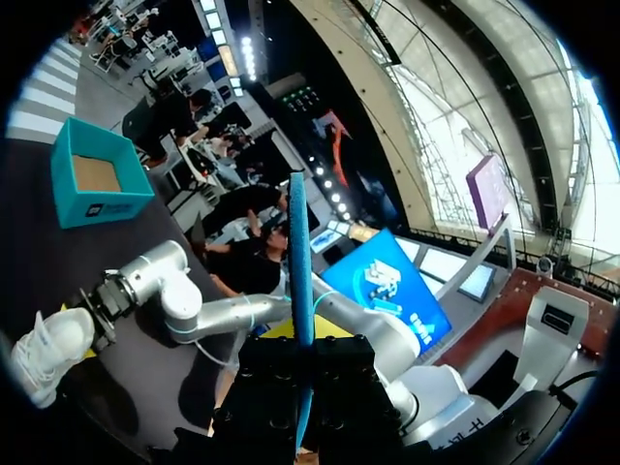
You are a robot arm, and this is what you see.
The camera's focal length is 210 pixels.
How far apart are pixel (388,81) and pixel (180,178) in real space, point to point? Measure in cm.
~550 cm
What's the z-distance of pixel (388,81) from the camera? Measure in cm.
~405 cm
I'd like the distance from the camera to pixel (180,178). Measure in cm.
~270 cm
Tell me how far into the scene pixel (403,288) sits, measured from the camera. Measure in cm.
~140 cm
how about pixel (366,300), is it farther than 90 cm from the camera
yes
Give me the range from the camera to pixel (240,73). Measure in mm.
~4446 mm
